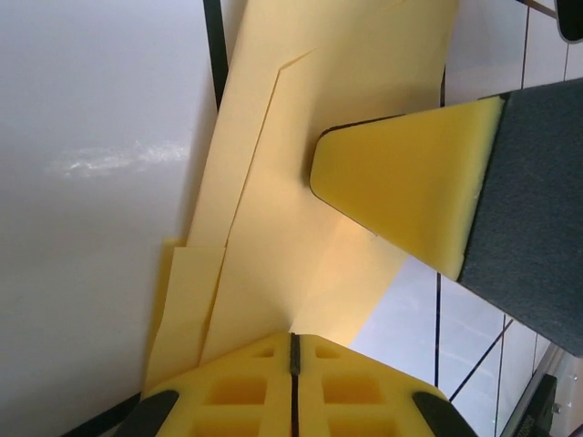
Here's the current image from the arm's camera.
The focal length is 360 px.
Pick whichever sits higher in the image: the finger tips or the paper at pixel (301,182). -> the paper at pixel (301,182)
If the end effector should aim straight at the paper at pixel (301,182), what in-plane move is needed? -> 0 cm right and 4 cm up
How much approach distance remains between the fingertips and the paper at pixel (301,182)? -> 2 cm
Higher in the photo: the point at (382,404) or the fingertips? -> the fingertips
